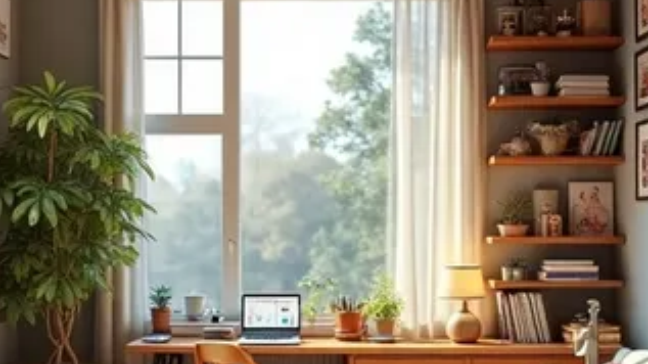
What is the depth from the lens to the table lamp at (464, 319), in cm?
643.4
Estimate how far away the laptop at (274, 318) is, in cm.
663.3
